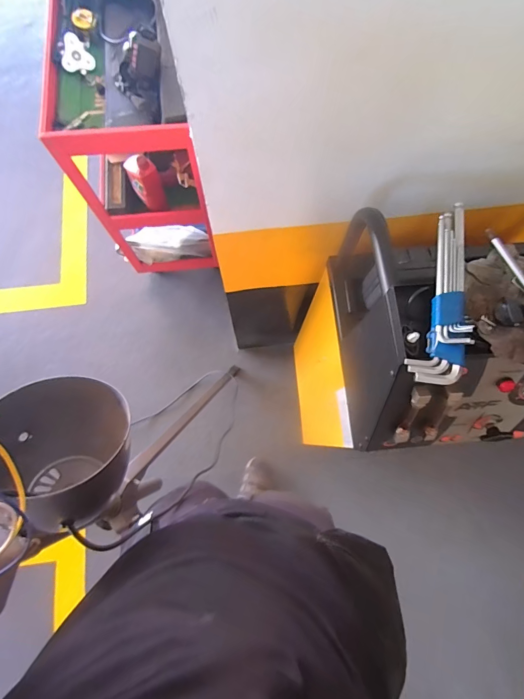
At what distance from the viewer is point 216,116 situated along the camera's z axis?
0.39 meters

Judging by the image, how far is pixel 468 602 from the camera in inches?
45.88

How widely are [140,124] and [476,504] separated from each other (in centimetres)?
155.0

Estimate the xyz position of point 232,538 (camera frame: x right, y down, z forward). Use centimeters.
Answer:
(-3.5, 22.2, 41.1)

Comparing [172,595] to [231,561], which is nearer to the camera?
[172,595]

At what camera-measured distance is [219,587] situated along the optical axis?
31.6 cm

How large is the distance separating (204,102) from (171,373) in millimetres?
1126

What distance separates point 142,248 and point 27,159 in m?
0.94

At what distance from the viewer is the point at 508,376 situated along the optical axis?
44.4cm

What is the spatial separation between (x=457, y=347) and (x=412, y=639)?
1350mm

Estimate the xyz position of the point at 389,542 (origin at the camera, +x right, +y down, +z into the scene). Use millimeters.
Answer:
(488, 738, 1338)

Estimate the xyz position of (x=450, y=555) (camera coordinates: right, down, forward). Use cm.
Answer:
(67.2, 73.5, 124.5)

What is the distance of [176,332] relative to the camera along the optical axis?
1415 millimetres

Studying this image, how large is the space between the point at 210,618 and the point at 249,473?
1.04m

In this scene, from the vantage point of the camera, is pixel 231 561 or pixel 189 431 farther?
pixel 189 431

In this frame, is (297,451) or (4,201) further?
(4,201)

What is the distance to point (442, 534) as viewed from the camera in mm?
1280

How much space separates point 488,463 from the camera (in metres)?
1.24

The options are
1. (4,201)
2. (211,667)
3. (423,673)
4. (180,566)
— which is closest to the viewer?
(211,667)

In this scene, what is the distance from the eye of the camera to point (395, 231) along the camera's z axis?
0.57 meters

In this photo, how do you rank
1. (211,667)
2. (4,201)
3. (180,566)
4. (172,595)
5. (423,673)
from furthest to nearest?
(4,201) → (423,673) → (180,566) → (172,595) → (211,667)

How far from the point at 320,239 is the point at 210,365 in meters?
0.79

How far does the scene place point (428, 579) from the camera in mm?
1255
